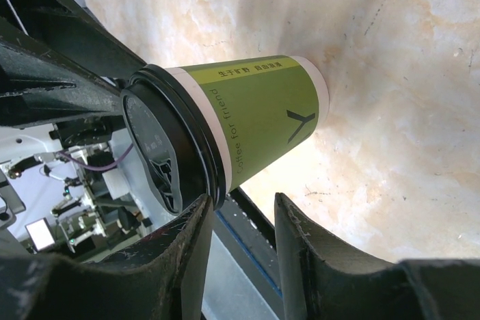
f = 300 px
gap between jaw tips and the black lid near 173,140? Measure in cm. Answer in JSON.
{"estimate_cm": 4.5}

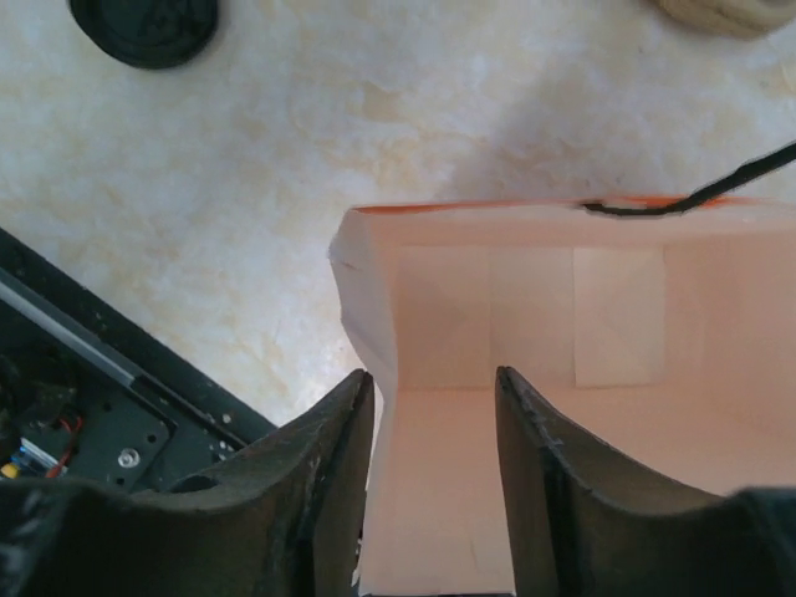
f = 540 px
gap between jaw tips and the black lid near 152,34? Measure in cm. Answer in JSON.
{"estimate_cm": 36.7}

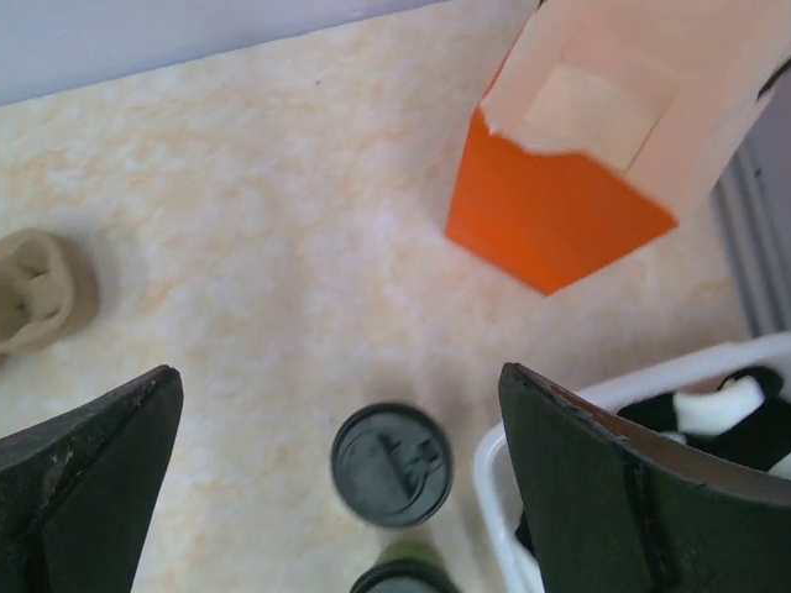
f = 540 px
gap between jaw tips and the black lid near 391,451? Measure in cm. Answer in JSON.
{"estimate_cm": 25.0}

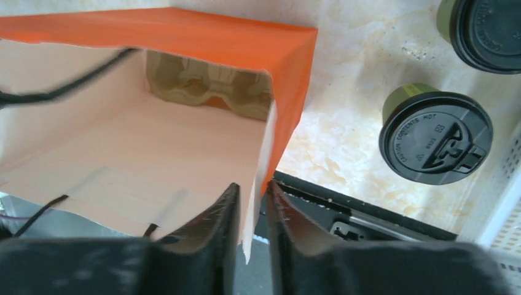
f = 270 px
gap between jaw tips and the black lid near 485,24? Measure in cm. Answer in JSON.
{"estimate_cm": 20.4}

